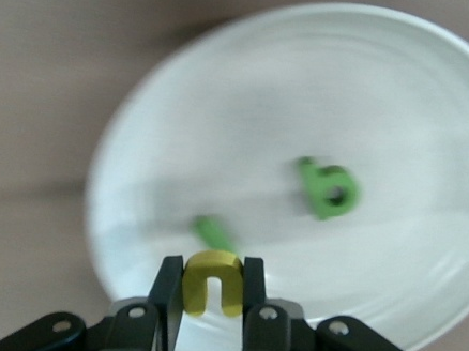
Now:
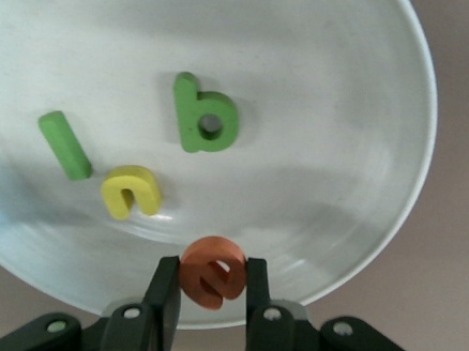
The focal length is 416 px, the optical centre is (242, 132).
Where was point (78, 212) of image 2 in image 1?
hidden
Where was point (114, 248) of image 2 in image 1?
hidden
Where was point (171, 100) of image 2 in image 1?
[299, 181]
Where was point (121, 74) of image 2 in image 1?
[256, 170]
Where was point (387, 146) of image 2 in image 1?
out of view
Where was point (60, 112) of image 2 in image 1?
[210, 211]
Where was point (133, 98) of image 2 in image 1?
[268, 187]
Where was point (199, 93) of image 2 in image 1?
[322, 171]
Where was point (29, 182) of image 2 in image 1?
hidden
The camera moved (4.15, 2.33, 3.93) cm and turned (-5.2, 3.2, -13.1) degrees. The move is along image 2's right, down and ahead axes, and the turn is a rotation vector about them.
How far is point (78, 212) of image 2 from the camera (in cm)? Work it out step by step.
In image 1: hidden, so can't triangulate
Estimated depth ≈ 19.6 cm
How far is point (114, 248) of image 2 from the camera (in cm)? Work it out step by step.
In image 1: hidden, so can't triangulate
Estimated depth ≈ 20.5 cm
